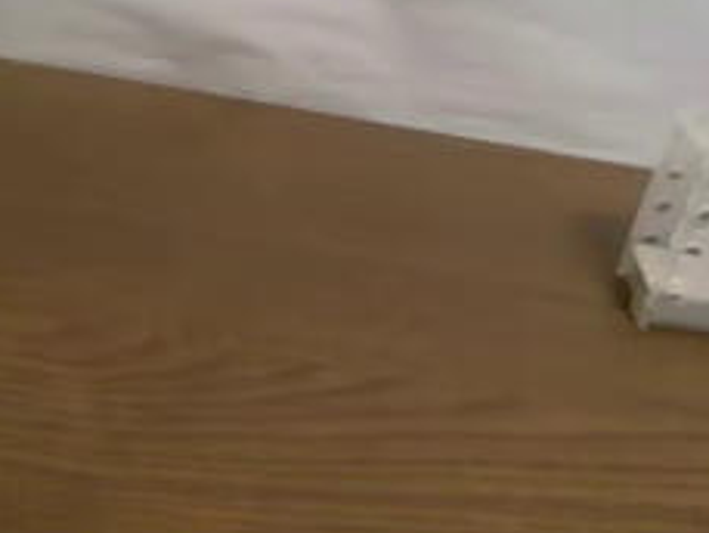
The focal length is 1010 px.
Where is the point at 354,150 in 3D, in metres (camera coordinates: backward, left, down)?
(-0.594, 0.002, -0.069)

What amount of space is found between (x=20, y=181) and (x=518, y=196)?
0.278 meters

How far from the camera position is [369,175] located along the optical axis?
57.4 centimetres

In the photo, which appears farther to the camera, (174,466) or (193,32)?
(193,32)

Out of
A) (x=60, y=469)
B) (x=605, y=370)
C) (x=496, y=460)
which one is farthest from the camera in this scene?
(x=605, y=370)

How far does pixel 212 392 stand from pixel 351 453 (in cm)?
5.9

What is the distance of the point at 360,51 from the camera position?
61.9 centimetres

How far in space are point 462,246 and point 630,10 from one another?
19.5cm

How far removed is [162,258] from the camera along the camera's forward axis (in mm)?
460

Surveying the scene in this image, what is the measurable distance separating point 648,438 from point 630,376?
40 mm

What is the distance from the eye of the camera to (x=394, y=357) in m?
0.432

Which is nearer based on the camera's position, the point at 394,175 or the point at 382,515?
the point at 382,515

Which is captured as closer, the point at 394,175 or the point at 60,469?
the point at 60,469

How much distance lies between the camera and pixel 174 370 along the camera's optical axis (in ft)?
1.295

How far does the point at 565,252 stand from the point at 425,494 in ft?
0.695

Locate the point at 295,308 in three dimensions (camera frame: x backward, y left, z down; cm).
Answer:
(-44.8, 2.7, 1.8)

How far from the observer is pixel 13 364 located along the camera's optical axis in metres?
0.376

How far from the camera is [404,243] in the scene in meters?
0.516

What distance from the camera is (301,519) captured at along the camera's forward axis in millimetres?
345

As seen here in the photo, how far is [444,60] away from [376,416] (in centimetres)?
29.6

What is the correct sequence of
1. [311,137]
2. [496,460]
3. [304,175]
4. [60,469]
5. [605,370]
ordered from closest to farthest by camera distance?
[60,469], [496,460], [605,370], [304,175], [311,137]

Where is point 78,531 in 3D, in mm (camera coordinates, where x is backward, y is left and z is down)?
(-317, 89, 85)

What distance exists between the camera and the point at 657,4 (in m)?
0.607
